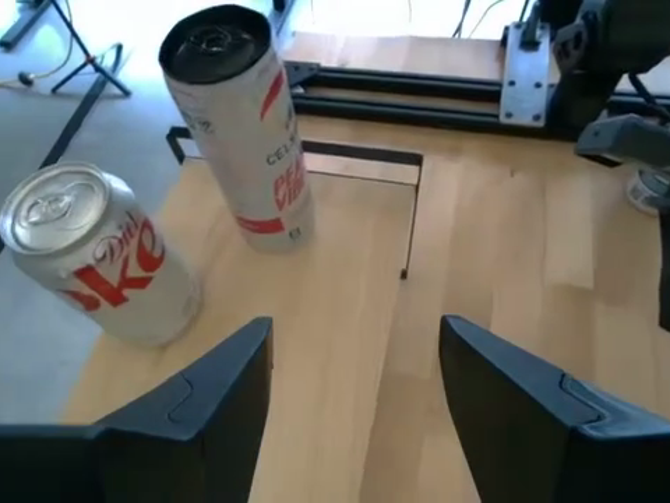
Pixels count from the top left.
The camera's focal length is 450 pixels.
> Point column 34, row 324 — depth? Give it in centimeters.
128.6 cm
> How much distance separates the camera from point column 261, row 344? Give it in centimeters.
8.7 cm
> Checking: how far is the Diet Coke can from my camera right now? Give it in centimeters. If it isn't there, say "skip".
21.7 cm
